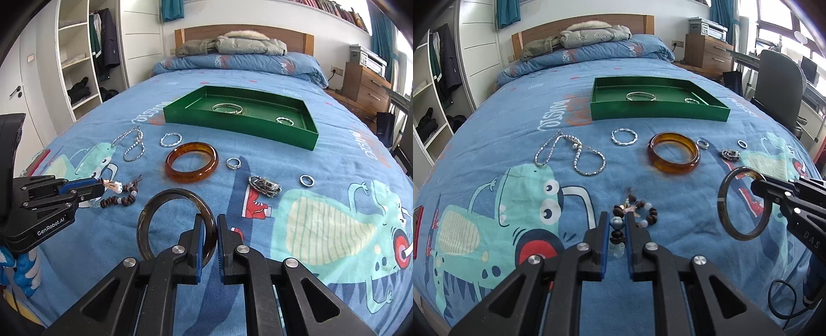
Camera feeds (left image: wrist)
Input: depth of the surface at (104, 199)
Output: About 18.3 centimetres.
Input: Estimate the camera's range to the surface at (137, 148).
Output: It's 26.5 centimetres away.
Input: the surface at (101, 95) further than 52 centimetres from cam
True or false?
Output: true
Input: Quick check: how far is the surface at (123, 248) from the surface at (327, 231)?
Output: Best guess: 22.7 centimetres.
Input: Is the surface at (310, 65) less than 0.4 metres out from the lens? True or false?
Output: false
